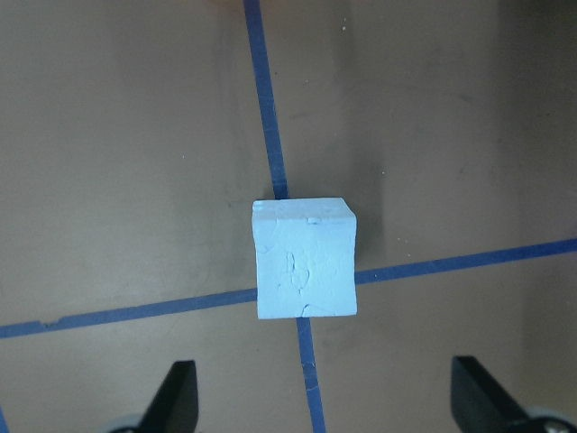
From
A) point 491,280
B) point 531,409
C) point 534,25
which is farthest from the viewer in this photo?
point 531,409

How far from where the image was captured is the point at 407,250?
299 millimetres

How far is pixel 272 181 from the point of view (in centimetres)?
28.5

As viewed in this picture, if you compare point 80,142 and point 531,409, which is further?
point 531,409

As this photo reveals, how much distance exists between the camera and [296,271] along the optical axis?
0.785ft

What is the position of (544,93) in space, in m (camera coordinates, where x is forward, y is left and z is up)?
(0.275, -0.168, 0.081)

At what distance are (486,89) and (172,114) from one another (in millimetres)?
205

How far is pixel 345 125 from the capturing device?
0.28m

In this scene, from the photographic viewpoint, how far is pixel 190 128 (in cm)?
27.6

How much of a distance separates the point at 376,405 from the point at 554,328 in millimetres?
147

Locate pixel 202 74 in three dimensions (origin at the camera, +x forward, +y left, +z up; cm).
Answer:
(26.8, 5.6, 9.1)

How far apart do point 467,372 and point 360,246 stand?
16.8cm

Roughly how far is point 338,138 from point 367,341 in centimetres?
15.2

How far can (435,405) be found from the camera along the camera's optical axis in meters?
0.33

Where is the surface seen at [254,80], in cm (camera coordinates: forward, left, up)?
(27.0, 2.3, 8.7)

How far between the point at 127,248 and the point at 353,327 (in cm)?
17.3

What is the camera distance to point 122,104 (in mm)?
271

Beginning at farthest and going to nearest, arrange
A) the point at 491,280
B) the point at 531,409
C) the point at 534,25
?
the point at 531,409 > the point at 491,280 > the point at 534,25

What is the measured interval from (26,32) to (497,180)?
32.1 centimetres

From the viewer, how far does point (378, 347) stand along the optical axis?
316mm

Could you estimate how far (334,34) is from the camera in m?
0.26

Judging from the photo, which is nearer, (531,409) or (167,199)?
(167,199)
